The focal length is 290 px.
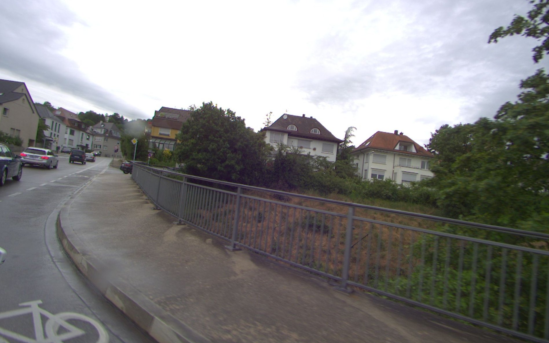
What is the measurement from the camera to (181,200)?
23.4 feet

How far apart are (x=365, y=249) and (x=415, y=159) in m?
38.6

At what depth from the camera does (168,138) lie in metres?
52.0

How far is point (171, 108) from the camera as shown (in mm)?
56740

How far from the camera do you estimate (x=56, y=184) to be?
1321 cm

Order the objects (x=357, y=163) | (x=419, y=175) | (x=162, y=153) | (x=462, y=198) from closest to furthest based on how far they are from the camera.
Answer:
(x=462, y=198) → (x=162, y=153) → (x=419, y=175) → (x=357, y=163)

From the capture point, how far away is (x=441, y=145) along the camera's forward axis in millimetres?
32294

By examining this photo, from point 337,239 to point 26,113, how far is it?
58.6 metres

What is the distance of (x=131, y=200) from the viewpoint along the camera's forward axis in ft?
33.6

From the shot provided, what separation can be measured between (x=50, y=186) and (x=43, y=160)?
35.3ft

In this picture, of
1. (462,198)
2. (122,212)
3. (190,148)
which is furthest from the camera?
(190,148)

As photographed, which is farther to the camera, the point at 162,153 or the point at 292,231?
the point at 162,153

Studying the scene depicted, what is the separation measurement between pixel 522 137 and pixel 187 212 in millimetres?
6491

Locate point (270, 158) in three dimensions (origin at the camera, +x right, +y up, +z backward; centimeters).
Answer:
(-52, 136, -3194)

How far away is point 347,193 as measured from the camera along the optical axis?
3531cm

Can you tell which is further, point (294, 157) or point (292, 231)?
point (294, 157)

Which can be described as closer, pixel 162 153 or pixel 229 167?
pixel 229 167

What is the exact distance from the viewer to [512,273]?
14.0ft

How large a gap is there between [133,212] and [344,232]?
2459 cm

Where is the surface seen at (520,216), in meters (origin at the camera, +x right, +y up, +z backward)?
(4.24, -0.74, -4.91)

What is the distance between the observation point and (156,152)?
1922 inches

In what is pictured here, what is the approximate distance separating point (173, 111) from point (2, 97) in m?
27.8

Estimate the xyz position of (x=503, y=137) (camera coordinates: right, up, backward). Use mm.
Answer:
(3963, 560, -4966)
